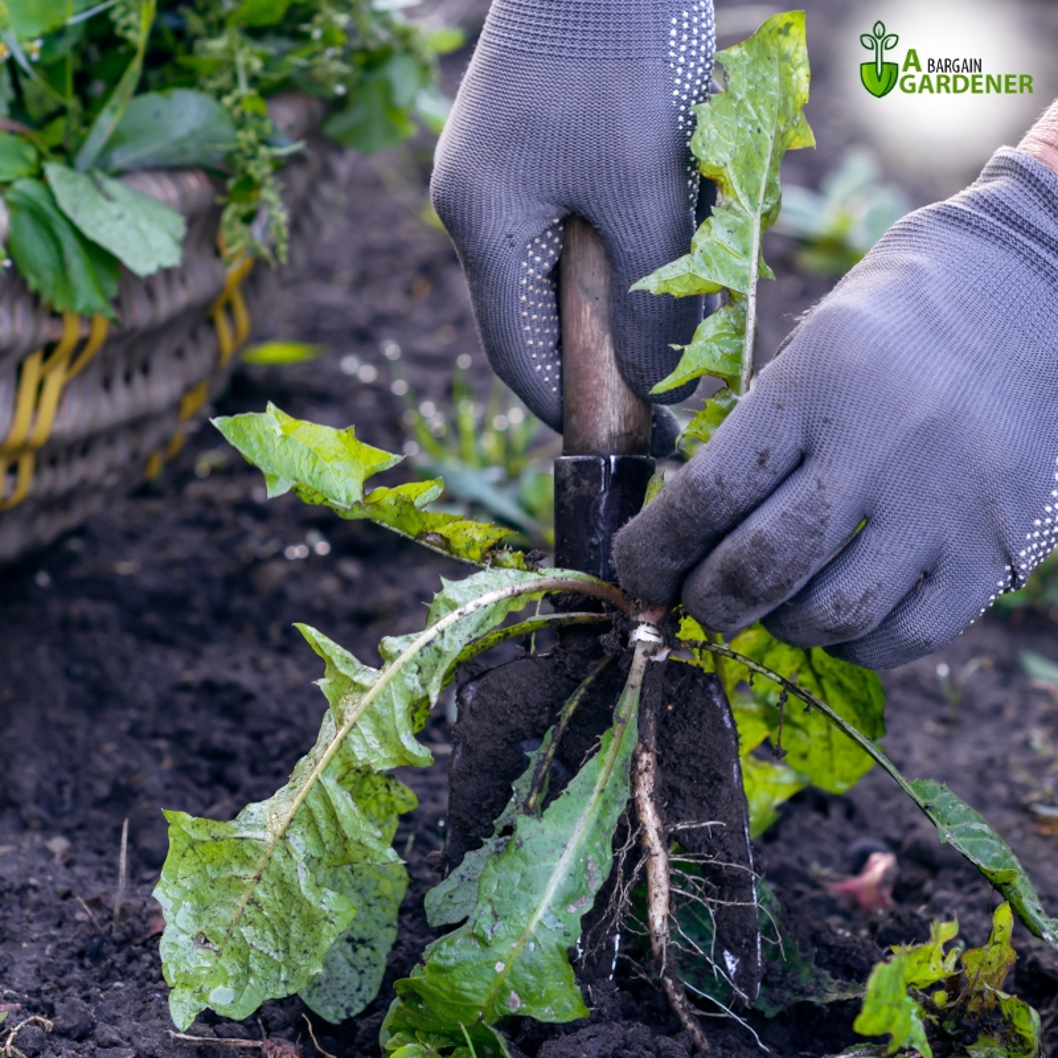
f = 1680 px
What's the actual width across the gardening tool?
Maybe 7.5 centimeters.
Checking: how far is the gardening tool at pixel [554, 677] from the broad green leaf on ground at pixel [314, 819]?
Approximately 8.6 centimeters.
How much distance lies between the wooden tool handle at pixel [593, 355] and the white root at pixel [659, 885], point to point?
Looks like 15.9 centimeters.
